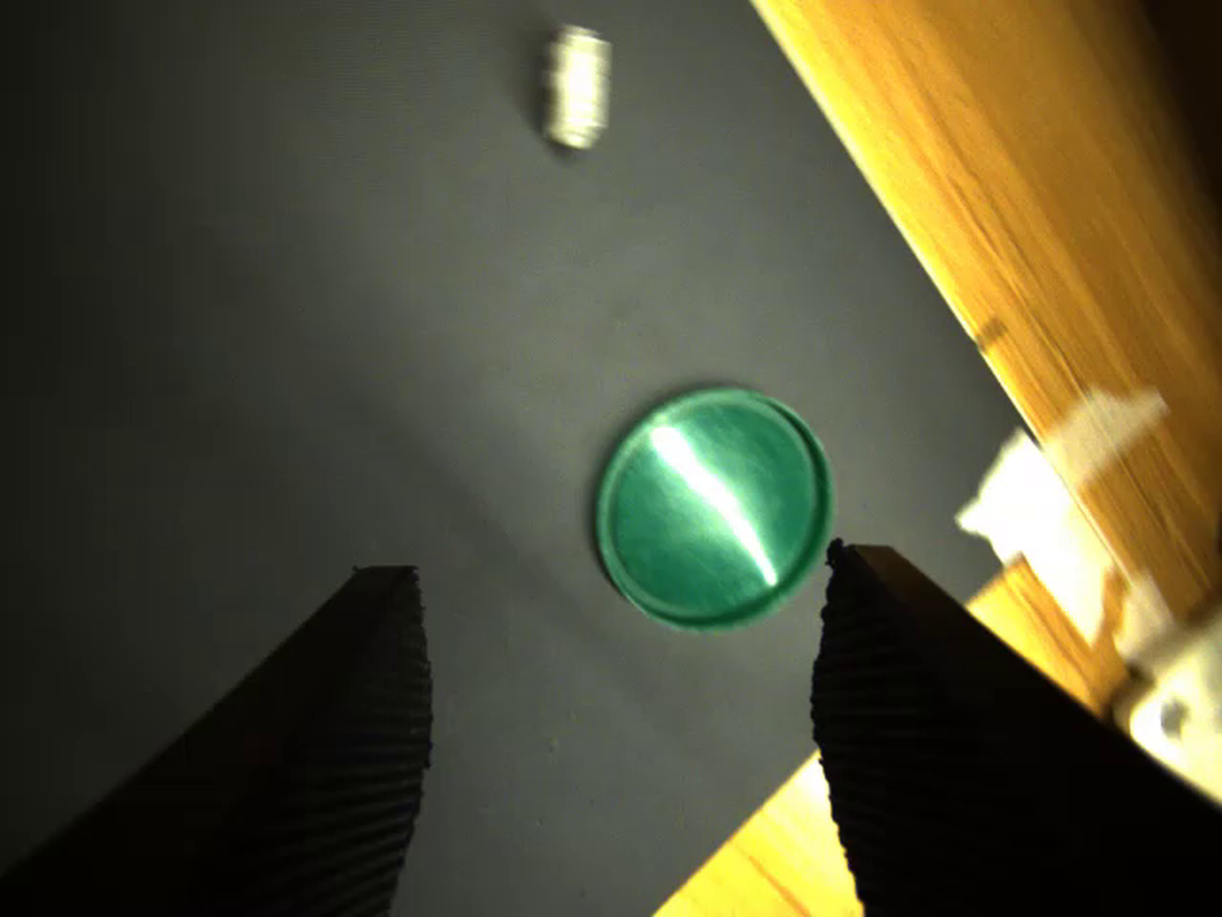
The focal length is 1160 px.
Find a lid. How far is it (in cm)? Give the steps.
Pixel: (711, 505)
Edge pixels: (713, 386), (713, 629)
Apparent span = 629 - 386 = 243 px
Actual span ≈ 7.0 cm
Depth = focal length * actual span / apparent span = 1160 * 7.0 / 243 = 33.4 cm
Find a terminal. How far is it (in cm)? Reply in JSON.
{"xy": [575, 86], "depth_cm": 28.2}
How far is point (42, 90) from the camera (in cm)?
27.0
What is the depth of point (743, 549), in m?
0.33
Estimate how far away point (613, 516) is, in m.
0.32
